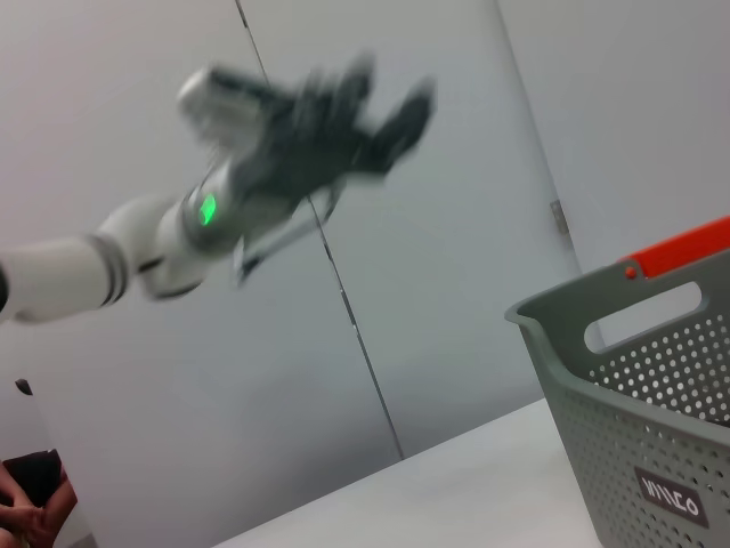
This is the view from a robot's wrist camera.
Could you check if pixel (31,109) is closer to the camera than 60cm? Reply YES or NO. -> NO
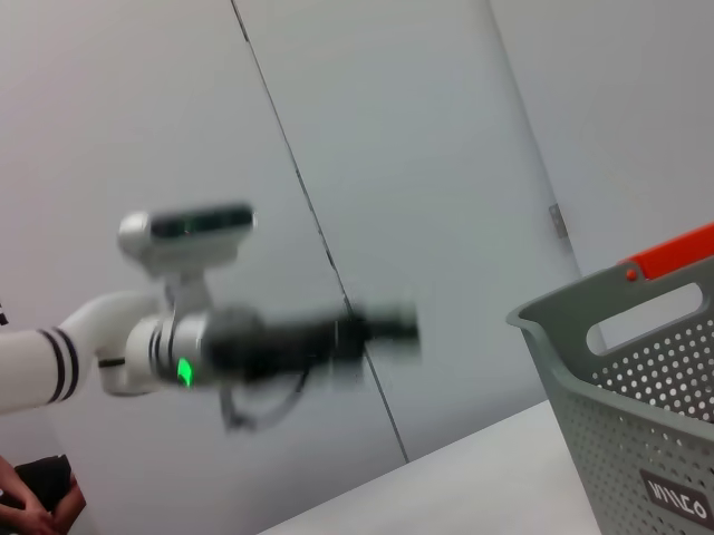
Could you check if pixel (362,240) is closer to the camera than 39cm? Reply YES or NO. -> NO
